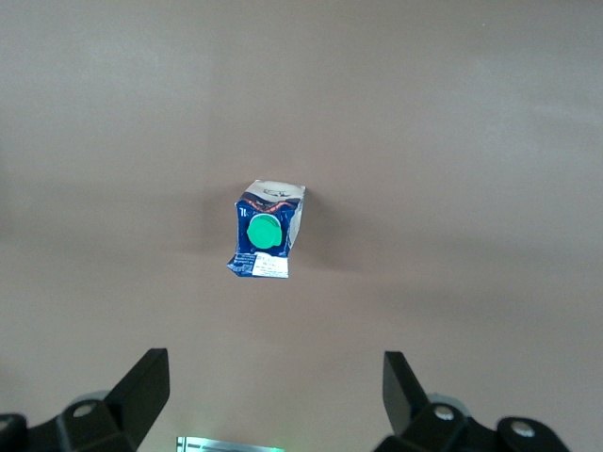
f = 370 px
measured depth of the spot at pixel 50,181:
543 mm
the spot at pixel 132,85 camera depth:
508 mm
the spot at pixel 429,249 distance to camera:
556 mm
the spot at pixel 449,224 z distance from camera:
546 mm
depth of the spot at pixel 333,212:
546 mm
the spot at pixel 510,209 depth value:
539 mm
